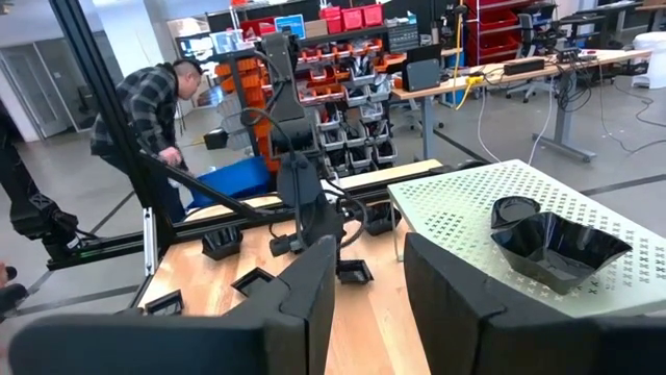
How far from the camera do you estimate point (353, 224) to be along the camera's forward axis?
0.729 meters

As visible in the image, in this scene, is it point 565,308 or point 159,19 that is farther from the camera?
point 159,19

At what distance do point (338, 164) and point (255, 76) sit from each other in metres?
0.885

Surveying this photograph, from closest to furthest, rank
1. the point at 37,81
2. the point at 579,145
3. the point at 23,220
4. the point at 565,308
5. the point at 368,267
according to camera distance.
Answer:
the point at 565,308 → the point at 368,267 → the point at 23,220 → the point at 579,145 → the point at 37,81

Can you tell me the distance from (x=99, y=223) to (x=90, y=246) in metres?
2.463

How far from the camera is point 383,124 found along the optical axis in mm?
2346

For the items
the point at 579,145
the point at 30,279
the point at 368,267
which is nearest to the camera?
the point at 368,267

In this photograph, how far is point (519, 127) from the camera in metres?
3.332

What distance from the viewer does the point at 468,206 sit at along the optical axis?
462 millimetres

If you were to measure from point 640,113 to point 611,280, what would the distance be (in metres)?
3.989

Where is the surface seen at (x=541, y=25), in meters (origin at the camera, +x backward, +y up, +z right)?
(-3.570, 1.754, 2.229)

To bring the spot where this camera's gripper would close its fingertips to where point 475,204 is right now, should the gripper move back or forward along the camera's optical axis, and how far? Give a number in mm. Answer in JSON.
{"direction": "forward", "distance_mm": 353}

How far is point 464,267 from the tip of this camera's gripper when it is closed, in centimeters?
3.6

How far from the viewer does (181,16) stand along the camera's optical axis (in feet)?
14.868

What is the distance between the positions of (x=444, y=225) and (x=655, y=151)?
3.055 m

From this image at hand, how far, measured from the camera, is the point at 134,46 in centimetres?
467.4

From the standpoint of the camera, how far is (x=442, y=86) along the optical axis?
2263 millimetres

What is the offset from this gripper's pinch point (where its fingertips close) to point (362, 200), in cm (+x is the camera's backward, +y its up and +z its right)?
(-70.8, -1.0, 5.9)

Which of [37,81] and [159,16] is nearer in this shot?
[159,16]

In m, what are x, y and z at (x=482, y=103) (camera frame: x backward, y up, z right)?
(-4.243, 1.082, 1.881)

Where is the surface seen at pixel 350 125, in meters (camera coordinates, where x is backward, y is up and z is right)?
(-2.355, 0.444, 0.112)

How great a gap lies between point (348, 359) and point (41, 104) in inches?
262.92

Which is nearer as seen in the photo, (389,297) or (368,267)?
(389,297)

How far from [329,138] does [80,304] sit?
1.857 metres

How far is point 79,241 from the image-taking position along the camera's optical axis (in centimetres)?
79.6

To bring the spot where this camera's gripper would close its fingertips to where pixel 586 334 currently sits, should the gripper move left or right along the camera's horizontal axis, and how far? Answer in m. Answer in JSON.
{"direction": "right", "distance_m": 0.018}

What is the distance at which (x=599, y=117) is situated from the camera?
3.236 m
